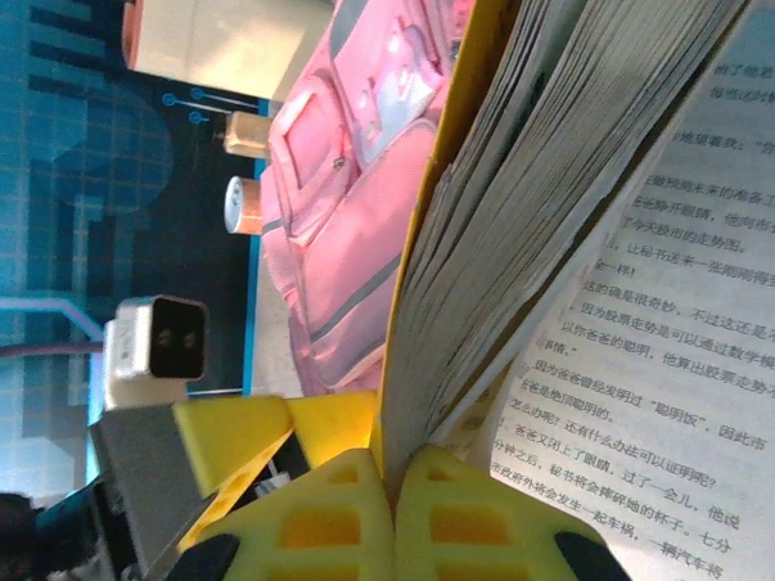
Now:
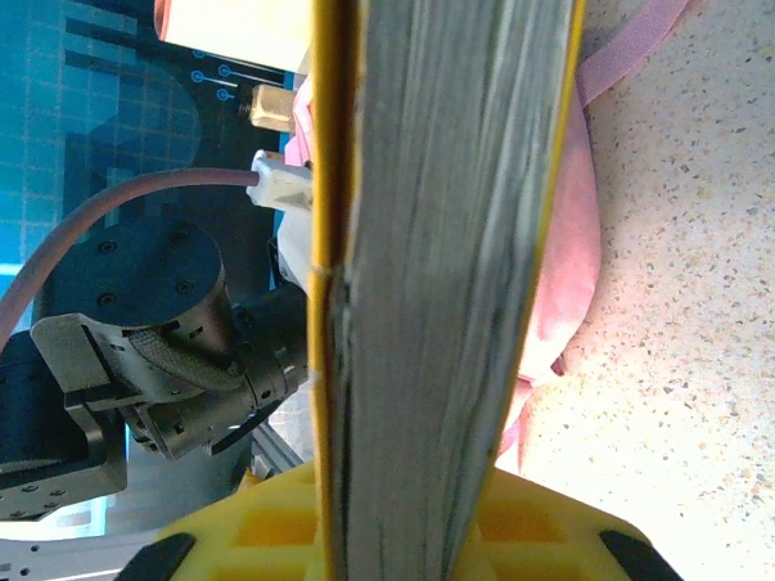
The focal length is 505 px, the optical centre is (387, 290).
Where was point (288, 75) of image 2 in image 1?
[262, 101]
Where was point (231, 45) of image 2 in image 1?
[204, 74]
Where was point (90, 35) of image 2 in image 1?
[55, 58]
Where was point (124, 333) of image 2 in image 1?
moved
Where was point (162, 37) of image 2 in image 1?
[132, 65]
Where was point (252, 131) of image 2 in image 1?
[226, 158]
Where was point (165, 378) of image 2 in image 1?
moved
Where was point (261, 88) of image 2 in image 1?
[235, 115]
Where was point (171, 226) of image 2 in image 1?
moved
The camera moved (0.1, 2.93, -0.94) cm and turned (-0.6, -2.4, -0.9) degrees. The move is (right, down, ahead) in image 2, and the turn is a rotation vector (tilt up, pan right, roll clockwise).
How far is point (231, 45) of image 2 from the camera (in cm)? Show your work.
Same point in image 1: (204, 74)
Lens distortion: small
Corrected for the turn = (204, 74) rotated by (0.6, 2.4, 0.9) degrees = (230, 68)
Disparity in y = 68 − 45 = 23 px
Pixels from centre = 68 − 290 = -222 px
Depth = (focal length × move down − pixels from centre × move ahead) ÷ disparity = (505 × 2.93 − (-222) × (-0.94)) ÷ 23 = (1479.65 − 208.68) ÷ 23 = 1270.97 ÷ 23 = 55.3 cm
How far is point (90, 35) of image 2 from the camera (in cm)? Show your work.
Same point in image 1: (55, 58)
Lens distortion: small
Corrected for the turn = (55, 58) rotated by (0.6, 2.4, 0.9) degrees = (87, 53)
Disparity in y = 53 − 35 = 18 px
Pixels from centre = 53 − 290 = -237 px
Depth = (focal length × move down − pixels from centre × move ahead) ÷ disparity = (505 × 2.93 − (-237) × (-0.94)) ÷ 18 = (1479.65 − 222.78) ÷ 18 = 1256.87 ÷ 18 = 69.8 cm
